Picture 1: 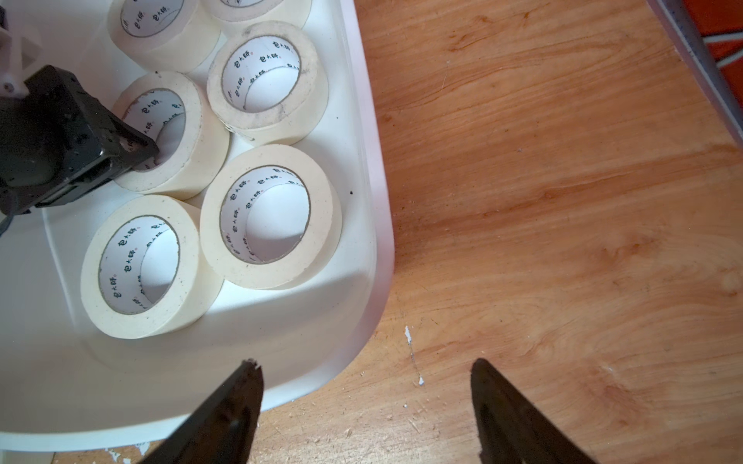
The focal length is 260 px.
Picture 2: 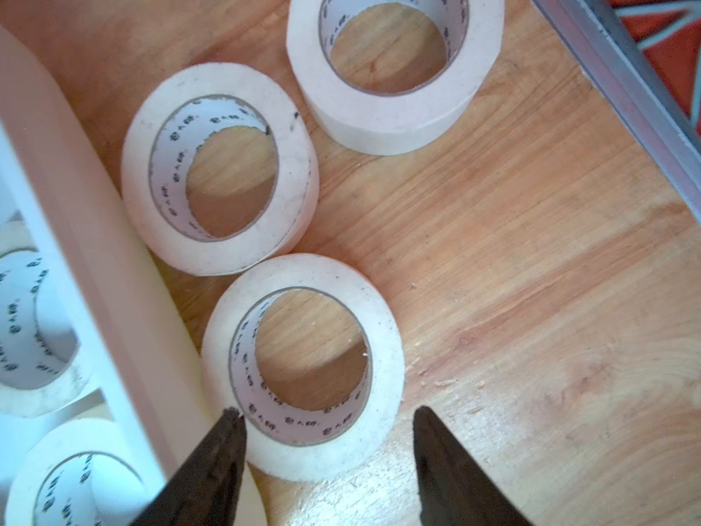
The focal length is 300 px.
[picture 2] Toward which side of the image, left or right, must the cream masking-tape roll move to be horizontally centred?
Right.
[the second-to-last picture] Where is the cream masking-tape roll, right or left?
Left.
